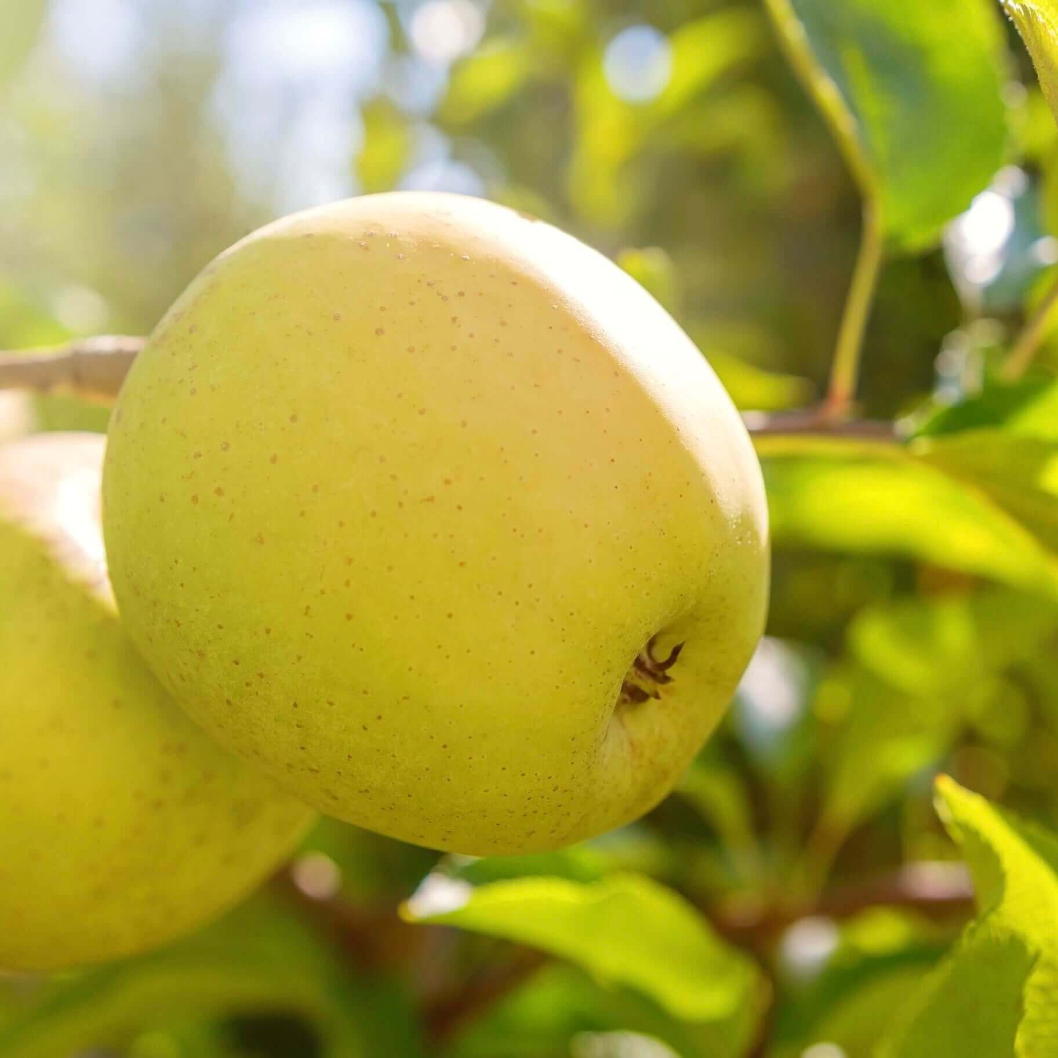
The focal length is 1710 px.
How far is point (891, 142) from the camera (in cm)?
23.1
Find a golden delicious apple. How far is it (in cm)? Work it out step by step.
Pixel: (437, 520)
Edge pixels: (183, 298), (696, 748)
Span in the image = sqrt((696 - 183)**2 + (748 - 298)**2) = 682 px
True span ~ 6.7 cm
Distance = focal length * true span / span in the image = 1710 * 6.7 / 682 = 16.8 cm
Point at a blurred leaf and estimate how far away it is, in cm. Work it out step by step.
Pixel: (611, 937)
Edge pixels: (428, 887), (757, 982)
Span in the image = sqrt((757 - 428)**2 + (982 - 887)**2) = 342 px
True span ~ 4.4 cm
Distance = focal length * true span / span in the image = 1710 * 4.4 / 342 = 22.0 cm
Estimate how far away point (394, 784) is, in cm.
17.0
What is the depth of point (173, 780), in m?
0.190
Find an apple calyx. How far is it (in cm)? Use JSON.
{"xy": [647, 674], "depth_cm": 18.3}
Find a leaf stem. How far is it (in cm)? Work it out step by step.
Pixel: (855, 315)
Edge pixels: (836, 417), (872, 203)
Span in the image = sqrt((872 - 836)**2 + (417 - 203)**2) = 217 px
True span ~ 3.0 cm
Distance = focal length * true span / span in the image = 1710 * 3.0 / 217 = 23.6 cm
